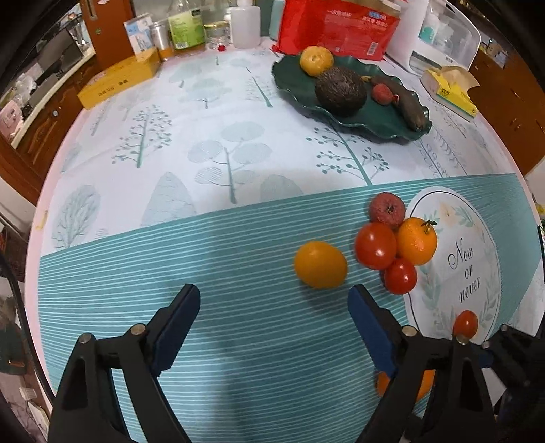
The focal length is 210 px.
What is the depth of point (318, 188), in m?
0.177
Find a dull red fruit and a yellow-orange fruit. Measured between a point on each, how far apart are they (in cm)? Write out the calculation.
Dull red fruit: at (387, 209), depth ≈ 14.4 cm
Yellow-orange fruit: at (320, 269), depth ≈ 12.4 cm
Offset across the image ≈ 7.2 cm
Depth offset = 14.4 - 12.4 = 2.0 cm
Straight-line distance = √(offset across the image² + depth offset²) = √(7.2² + 2.0²) = 7.5 cm
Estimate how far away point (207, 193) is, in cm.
17.2
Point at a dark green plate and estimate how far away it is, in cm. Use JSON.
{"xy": [374, 115], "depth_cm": 21.9}
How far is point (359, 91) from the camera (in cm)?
17.4
